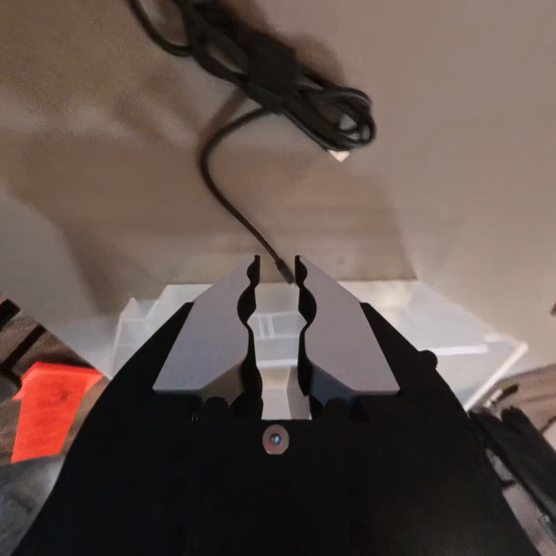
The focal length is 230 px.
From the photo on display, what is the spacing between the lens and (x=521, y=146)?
0.193 m

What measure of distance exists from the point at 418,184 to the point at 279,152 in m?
0.123

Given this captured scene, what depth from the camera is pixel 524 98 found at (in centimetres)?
17.4

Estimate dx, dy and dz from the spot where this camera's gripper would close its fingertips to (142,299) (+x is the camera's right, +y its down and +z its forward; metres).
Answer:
(-0.128, 0.034, 0.068)

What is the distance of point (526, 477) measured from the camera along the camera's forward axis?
1.168 m

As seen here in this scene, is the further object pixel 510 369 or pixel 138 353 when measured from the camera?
pixel 510 369

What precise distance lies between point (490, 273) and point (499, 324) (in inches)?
4.51

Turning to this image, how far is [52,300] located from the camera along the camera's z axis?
8.17 inches

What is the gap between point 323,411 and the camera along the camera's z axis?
0.059m

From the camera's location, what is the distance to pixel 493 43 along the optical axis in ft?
0.501

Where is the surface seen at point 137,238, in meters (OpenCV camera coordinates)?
(-0.113, -0.032, 0.188)

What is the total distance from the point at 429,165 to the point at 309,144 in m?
0.104

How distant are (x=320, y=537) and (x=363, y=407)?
0.028 metres

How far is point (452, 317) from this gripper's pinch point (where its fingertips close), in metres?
0.162

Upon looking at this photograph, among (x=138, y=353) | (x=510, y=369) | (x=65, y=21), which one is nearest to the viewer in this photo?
(x=138, y=353)

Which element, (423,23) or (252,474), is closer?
(252,474)

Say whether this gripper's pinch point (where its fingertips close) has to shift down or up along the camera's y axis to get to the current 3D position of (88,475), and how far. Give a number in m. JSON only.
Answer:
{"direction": "down", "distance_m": 0.054}

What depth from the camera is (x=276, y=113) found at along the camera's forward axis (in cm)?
14.2

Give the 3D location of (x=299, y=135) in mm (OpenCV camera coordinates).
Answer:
(16, -101, 166)

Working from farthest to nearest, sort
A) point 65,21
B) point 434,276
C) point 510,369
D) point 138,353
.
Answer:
point 510,369, point 434,276, point 65,21, point 138,353

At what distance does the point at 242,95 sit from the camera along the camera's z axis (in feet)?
0.487

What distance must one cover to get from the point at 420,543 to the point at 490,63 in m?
0.255

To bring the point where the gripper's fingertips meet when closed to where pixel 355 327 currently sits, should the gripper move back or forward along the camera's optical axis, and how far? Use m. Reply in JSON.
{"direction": "back", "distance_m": 0.070}

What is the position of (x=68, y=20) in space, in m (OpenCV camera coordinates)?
(-0.108, -0.133, 0.121)

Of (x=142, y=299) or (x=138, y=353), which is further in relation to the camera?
(x=142, y=299)

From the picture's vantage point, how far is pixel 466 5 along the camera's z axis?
5.54 inches

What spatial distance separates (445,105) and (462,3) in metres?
0.050
